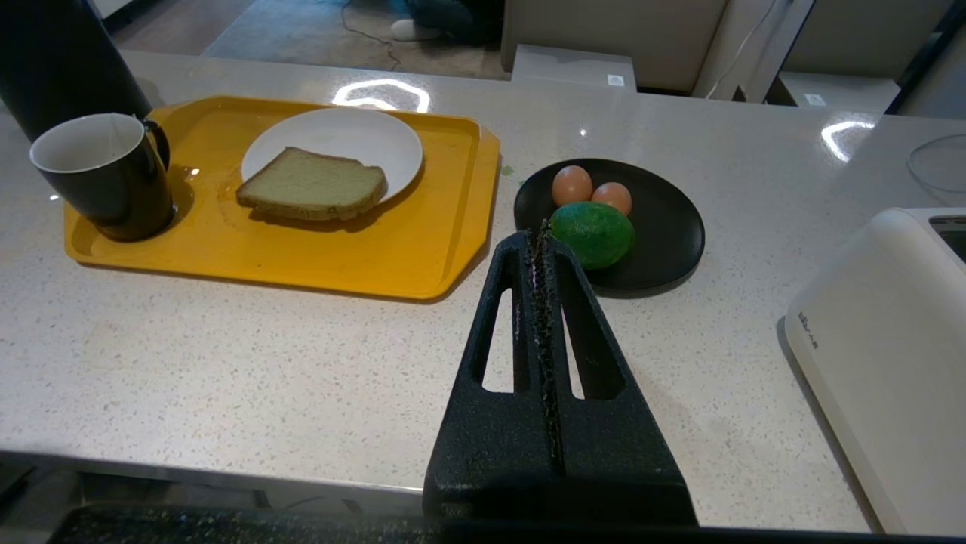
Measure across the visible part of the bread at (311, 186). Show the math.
Physical size: about 14.1 cm
Edges: (253, 175), (378, 200)
Apparent size = sqrt((378 - 253)^2 + (200 - 175)^2) = 127 px
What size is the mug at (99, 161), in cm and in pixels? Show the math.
Physical size: about 11.8 cm
Edges: (96, 114), (105, 235)
Apparent size = sqrt((105 - 96)^2 + (235 - 114)^2) = 121 px
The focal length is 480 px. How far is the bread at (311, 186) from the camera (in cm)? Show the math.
Distance = focal length * physical size / apparent size = 480 * 14.1 / 127 = 53.3 cm
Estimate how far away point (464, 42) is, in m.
2.570
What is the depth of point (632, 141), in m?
0.656
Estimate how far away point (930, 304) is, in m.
0.302
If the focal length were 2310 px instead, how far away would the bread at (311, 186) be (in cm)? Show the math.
Distance = focal length * physical size / apparent size = 2310 * 14.1 / 127 = 256.5 cm
